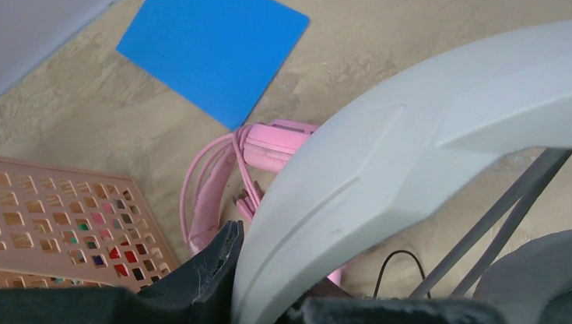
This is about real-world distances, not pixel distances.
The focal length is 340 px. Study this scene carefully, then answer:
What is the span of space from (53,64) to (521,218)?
26.06 inches

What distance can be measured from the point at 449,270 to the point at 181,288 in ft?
1.011

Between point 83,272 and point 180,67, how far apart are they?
270 mm

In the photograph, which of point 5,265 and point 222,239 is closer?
point 222,239

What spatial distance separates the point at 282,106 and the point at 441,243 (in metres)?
0.221

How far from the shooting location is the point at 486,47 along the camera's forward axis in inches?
2.55

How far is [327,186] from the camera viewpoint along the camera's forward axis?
0.067 m

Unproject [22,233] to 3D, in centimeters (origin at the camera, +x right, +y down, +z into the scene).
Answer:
(-21.4, 5.8, 26.0)

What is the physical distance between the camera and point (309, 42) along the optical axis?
39.3cm

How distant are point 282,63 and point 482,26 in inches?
8.17

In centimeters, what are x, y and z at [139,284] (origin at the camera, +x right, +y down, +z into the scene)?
(-14.9, 12.5, 33.0)

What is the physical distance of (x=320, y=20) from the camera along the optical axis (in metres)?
0.394

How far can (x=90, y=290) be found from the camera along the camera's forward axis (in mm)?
33

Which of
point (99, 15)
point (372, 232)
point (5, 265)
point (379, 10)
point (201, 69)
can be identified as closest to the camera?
point (372, 232)

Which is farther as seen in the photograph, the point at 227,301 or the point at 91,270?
the point at 91,270

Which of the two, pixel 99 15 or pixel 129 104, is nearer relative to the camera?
pixel 129 104

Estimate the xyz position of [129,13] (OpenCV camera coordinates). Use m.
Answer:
(-0.233, -0.220, 0.491)

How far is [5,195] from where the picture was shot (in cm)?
26.9

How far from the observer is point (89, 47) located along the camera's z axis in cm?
50.7

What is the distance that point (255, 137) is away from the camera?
29.2cm

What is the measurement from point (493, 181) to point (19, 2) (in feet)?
2.116

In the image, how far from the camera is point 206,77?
0.422 metres

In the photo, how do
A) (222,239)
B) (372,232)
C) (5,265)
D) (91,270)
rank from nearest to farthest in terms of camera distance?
(372,232), (222,239), (5,265), (91,270)
